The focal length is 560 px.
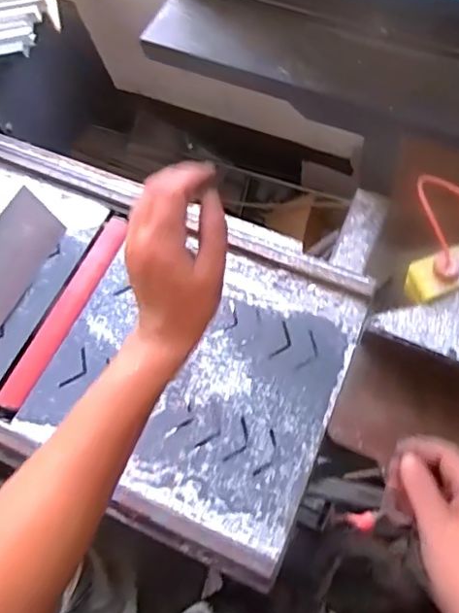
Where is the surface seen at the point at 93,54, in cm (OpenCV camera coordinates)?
(-29.7, -55.8, 120.4)

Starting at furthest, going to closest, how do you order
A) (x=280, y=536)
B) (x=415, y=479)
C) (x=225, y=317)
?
(x=225, y=317) > (x=280, y=536) > (x=415, y=479)

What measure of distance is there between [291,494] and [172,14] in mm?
608

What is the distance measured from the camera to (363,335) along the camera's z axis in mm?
823

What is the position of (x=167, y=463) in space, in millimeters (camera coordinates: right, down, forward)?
(-69, 189, 842)

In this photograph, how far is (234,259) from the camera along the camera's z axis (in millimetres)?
902

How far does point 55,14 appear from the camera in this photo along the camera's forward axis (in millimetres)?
1035

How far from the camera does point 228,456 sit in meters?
0.830

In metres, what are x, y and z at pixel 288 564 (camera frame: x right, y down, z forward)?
(0.148, 0.521, 1.374)

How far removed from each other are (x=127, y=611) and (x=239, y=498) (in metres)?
0.292

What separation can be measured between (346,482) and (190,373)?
2.154ft

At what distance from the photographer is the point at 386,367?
0.835 m

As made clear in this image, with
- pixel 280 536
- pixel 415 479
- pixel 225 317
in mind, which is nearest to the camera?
pixel 415 479

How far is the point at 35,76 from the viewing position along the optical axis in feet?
3.435

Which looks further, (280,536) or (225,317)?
(225,317)

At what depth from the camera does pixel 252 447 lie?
2.712 ft

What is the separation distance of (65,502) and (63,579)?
0.049 metres

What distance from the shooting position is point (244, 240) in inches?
35.38

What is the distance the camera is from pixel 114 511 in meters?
0.833

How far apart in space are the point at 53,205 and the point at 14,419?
330 mm

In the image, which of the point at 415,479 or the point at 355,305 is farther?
the point at 355,305

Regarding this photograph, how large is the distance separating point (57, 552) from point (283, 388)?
44.2cm
